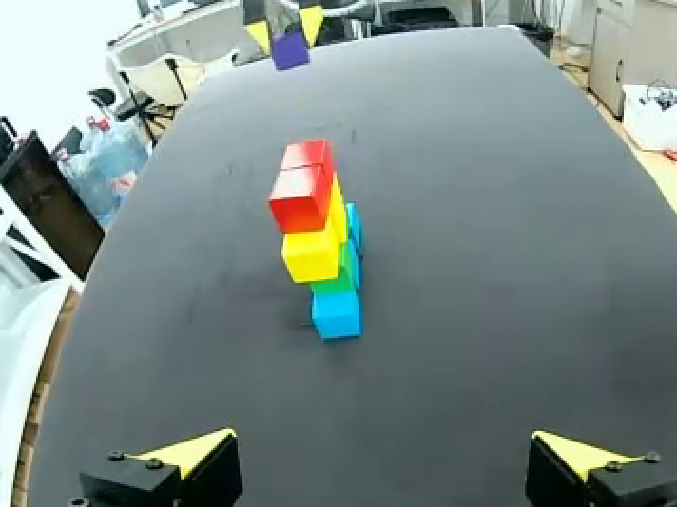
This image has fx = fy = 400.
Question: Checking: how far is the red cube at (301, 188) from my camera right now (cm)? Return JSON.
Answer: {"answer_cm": 23.8}

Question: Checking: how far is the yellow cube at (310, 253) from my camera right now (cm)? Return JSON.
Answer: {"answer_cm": 25.0}

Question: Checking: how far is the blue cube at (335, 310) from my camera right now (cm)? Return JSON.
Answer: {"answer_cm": 28.8}

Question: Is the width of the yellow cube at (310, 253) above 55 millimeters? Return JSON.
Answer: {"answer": false}

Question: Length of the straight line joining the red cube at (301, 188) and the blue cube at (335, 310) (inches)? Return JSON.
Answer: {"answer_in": 3.7}

